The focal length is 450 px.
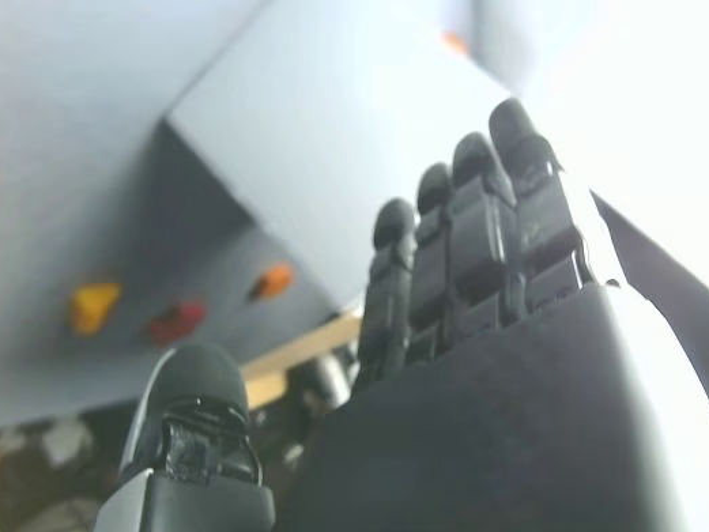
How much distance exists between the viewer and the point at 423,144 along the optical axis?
9.31 inches

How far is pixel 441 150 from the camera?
0.766 ft

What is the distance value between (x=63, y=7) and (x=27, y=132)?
0.07 metres

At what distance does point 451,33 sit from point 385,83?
0.772 ft

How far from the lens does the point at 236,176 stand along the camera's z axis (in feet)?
0.88

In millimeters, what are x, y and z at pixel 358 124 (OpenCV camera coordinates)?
(3, -77, 248)

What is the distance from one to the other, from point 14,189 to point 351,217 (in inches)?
7.36

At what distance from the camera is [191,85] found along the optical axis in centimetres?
28.6

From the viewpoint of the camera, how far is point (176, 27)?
0.832 feet

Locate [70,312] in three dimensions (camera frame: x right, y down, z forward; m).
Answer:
(-0.223, 0.037, 0.374)

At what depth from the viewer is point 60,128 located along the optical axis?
0.836 feet

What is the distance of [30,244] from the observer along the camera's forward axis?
30.1cm

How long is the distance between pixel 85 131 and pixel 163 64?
57mm

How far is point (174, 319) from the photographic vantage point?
48.2 centimetres

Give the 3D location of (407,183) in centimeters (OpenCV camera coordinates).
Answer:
(2.8, -4.4, 23.6)

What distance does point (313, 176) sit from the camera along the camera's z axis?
0.25 metres

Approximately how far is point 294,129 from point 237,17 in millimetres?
77

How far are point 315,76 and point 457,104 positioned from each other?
83 mm
